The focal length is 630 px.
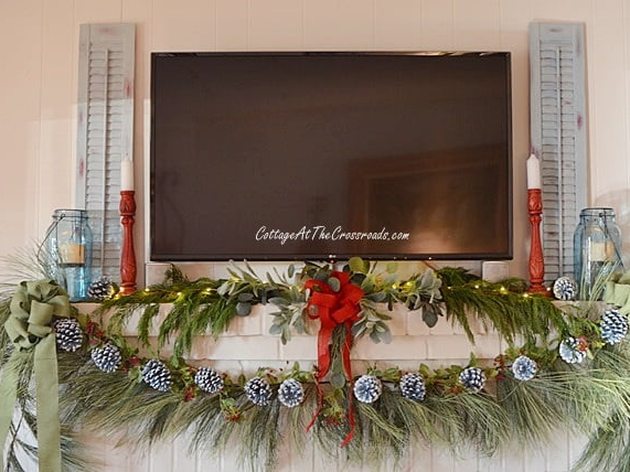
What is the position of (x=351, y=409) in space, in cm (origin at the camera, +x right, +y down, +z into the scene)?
(9, 45, 163)

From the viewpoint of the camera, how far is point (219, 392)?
5.50ft

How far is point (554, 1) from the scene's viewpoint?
196 centimetres

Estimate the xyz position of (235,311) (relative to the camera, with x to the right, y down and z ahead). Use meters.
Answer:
(-0.21, 0.20, 1.68)

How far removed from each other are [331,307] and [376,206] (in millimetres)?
376

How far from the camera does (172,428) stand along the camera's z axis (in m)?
1.66

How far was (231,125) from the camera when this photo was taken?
185 centimetres

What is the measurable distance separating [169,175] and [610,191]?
1.33 m

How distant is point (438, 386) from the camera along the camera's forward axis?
1690 millimetres

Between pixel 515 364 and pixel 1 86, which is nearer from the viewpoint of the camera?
pixel 515 364

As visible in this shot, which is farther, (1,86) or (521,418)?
(1,86)

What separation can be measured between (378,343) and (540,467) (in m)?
0.61

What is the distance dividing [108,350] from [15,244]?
552 millimetres

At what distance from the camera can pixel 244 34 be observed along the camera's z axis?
197 cm

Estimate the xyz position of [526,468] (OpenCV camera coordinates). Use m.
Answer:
(0.60, 0.66, 1.79)

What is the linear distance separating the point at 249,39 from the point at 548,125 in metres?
0.95

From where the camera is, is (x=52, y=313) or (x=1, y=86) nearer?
(x=52, y=313)

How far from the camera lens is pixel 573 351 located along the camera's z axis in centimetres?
164

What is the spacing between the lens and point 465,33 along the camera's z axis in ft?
6.42

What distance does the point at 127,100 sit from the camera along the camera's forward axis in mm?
1949

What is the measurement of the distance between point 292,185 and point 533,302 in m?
0.74
